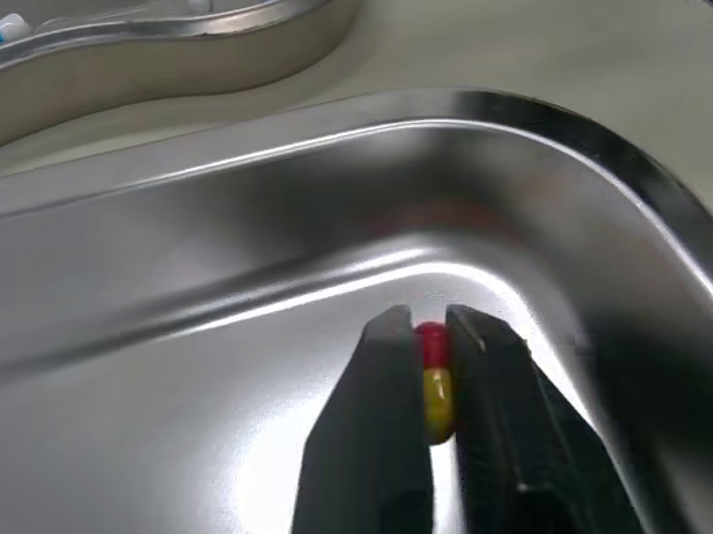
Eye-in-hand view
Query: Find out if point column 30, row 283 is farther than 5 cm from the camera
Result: yes
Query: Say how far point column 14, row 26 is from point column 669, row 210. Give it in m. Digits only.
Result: 0.186
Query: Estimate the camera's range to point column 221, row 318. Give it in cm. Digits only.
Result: 10.8
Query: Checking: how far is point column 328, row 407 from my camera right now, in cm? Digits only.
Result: 7.6
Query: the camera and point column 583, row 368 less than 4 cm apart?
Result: no
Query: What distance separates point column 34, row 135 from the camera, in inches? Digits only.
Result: 5.7
